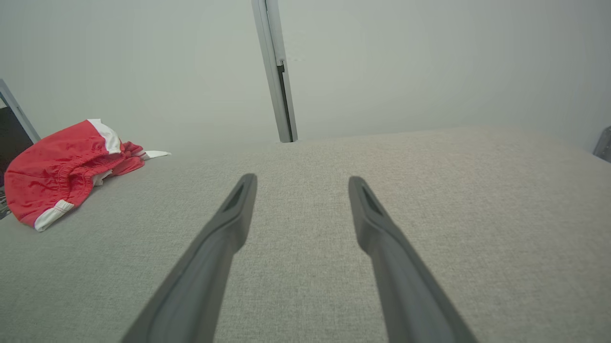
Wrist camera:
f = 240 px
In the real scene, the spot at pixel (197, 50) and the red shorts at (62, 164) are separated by 462 mm, point to point.
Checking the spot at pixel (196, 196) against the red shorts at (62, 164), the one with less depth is the spot at pixel (196, 196).
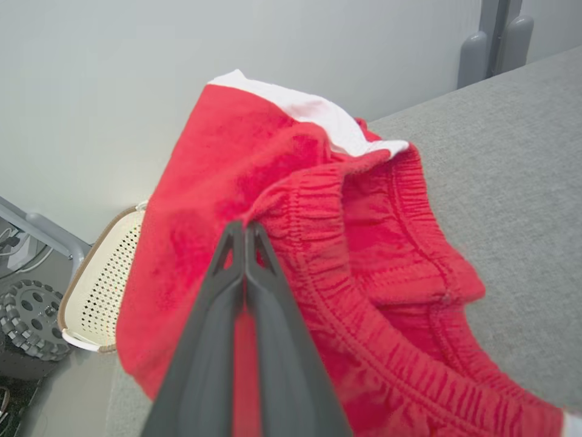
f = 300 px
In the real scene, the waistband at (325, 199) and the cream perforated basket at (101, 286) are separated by 727 mm, point to point.
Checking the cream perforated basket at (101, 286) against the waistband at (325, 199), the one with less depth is the waistband.
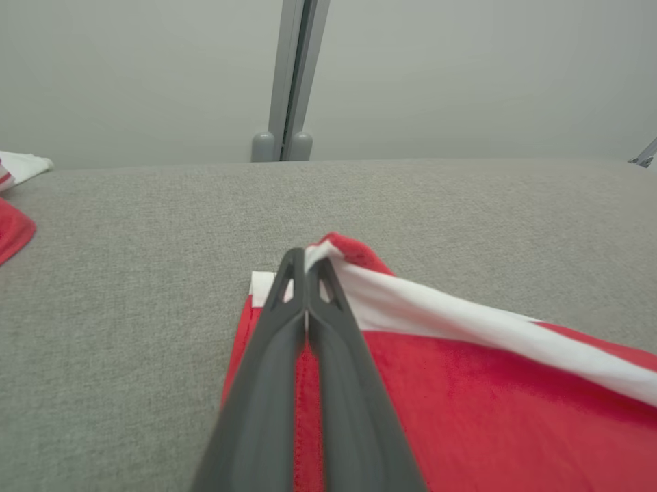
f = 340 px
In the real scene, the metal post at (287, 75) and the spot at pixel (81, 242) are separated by 416 mm, point to point.
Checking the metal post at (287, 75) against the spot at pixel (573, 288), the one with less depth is the spot at pixel (573, 288).
